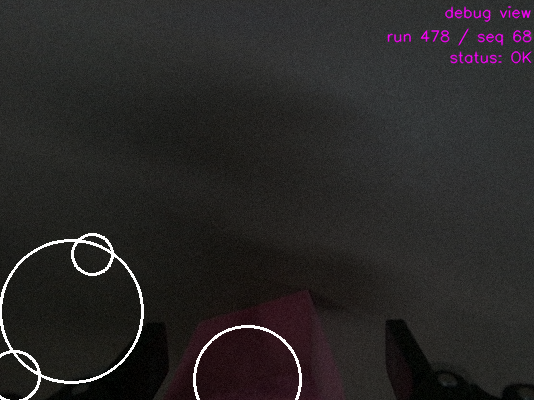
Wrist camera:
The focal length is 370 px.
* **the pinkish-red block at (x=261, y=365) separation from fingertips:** 0.034 meters
